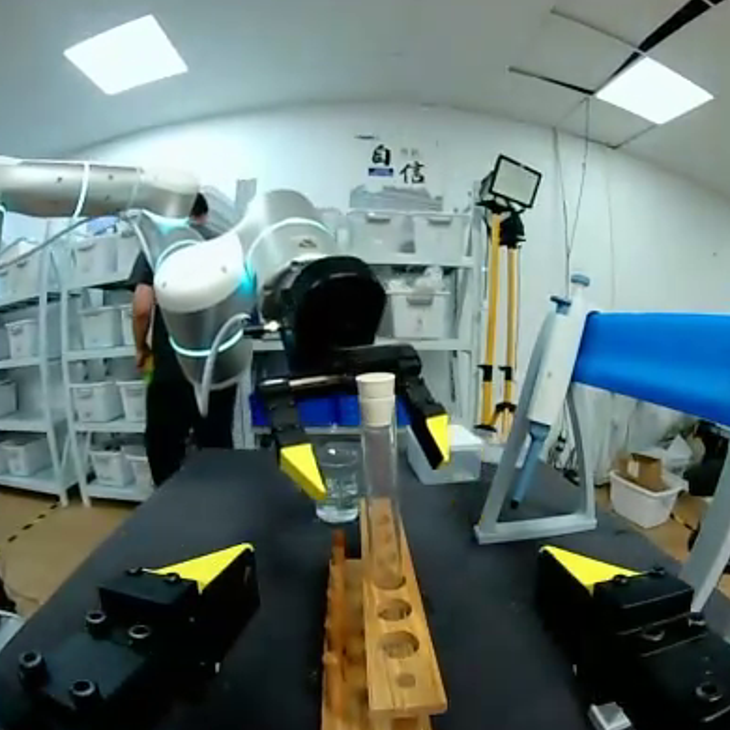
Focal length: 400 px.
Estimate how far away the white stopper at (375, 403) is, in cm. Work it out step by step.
Actual size ≈ 2.8 cm
Edge pixels: (375, 373), (375, 425)
Size in the image = 425 - 373 = 52 px
Distance = focal length * actual size / size in the image = 400 * 2.8 / 52 = 21.5 cm
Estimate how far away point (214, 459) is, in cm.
72.1
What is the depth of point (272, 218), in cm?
37.3
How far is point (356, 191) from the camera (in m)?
2.20
